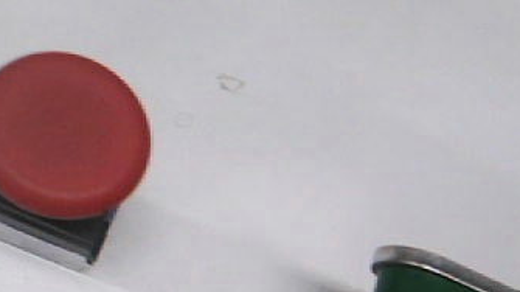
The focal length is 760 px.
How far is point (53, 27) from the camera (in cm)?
25.1
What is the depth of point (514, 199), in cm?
30.7
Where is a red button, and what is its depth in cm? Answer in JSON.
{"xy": [58, 125], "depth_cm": 17.1}
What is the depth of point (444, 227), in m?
0.29
